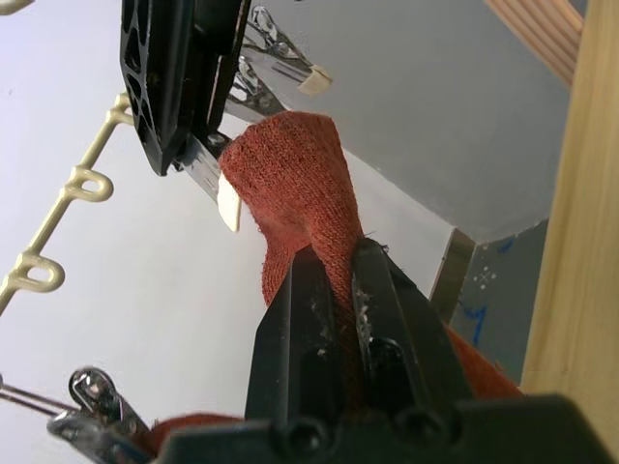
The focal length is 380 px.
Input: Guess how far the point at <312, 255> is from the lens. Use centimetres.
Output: 8.9 centimetres from the camera.
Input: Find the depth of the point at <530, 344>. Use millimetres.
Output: 243 millimetres.
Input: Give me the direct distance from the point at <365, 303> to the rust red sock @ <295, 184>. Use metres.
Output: 0.034 metres or so.
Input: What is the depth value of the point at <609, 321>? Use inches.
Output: Roughly 8.5 inches.
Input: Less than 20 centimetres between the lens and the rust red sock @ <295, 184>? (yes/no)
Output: Yes.
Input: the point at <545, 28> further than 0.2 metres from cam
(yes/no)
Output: Yes.
